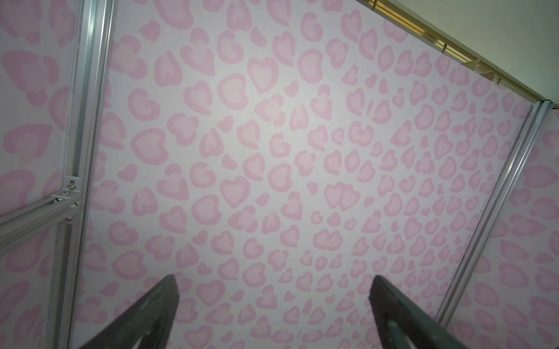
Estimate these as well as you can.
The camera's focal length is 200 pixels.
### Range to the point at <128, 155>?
Roughly 40 cm.

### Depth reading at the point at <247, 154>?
I'd say 47 cm.

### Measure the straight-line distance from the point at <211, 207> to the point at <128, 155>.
Just about 20 cm.

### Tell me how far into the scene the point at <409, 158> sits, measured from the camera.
60 cm or so.

